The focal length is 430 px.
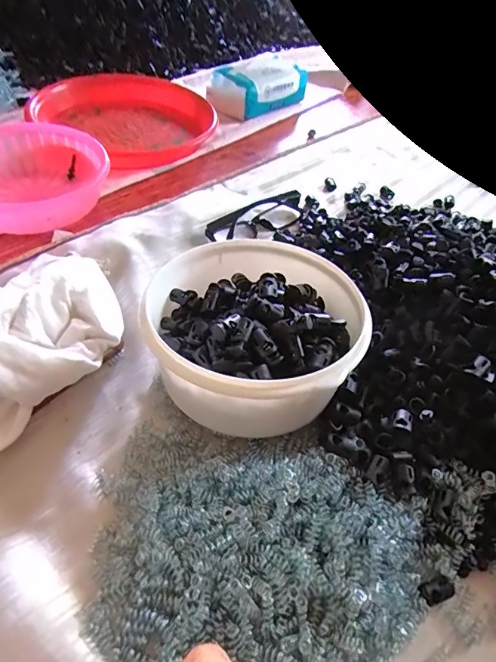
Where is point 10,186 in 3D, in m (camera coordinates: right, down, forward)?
(-0.295, -0.180, 0.532)

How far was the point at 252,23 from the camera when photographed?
3.113ft

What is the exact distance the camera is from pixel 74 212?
464 mm

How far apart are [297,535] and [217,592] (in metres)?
0.06

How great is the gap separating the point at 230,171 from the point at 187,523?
472mm

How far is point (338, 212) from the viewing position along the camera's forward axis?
0.54 m

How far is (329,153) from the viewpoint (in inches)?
25.17

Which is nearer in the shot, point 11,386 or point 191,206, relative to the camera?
point 11,386

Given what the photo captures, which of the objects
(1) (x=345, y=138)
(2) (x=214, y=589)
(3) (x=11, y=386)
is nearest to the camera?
(2) (x=214, y=589)

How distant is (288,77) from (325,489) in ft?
2.19

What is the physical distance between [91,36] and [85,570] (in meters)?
0.88

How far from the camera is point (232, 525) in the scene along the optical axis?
26.0cm

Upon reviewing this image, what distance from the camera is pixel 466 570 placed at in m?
0.28

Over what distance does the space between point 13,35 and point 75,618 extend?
88.0 centimetres

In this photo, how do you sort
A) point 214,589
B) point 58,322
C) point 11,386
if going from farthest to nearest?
point 58,322, point 11,386, point 214,589

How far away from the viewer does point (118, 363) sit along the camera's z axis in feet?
1.18

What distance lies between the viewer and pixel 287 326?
0.983 ft

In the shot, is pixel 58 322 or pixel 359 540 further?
pixel 58 322

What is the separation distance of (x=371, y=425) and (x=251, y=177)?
0.40 meters

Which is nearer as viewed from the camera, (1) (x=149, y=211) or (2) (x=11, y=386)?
(2) (x=11, y=386)

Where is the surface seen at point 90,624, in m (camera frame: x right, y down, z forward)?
(-0.087, 0.162, 0.237)

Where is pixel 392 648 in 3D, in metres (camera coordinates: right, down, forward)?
(0.082, 0.180, 0.243)

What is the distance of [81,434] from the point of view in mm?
318
